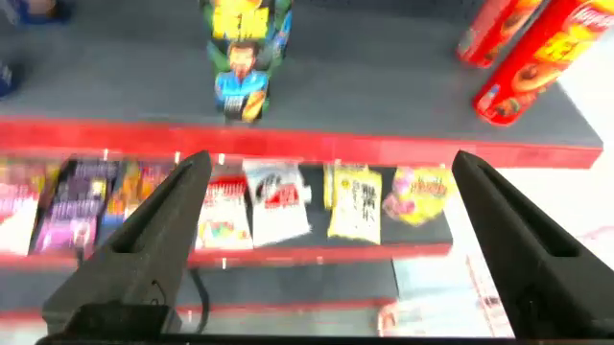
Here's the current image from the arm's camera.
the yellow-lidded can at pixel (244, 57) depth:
29 cm
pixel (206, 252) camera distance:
70 cm
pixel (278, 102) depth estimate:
40 cm
